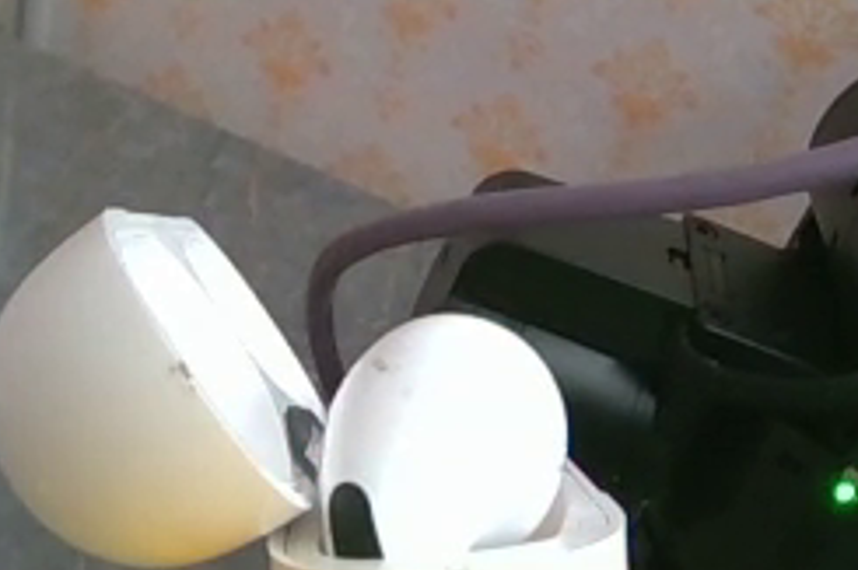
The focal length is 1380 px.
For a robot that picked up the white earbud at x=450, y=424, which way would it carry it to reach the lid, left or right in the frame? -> left
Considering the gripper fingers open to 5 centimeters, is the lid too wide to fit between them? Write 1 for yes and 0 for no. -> 0
